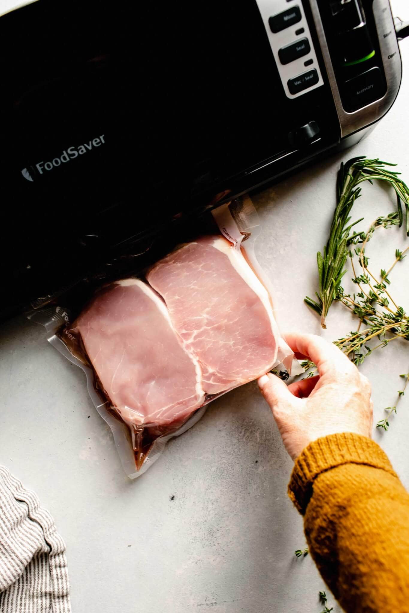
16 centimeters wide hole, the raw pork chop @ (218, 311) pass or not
yes

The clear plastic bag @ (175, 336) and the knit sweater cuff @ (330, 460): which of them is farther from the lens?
the clear plastic bag

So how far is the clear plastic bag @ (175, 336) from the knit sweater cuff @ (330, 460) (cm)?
19.4 centimeters

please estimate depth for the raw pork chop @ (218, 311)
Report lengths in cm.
56.2 centimeters

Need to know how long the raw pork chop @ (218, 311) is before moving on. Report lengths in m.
0.153 meters

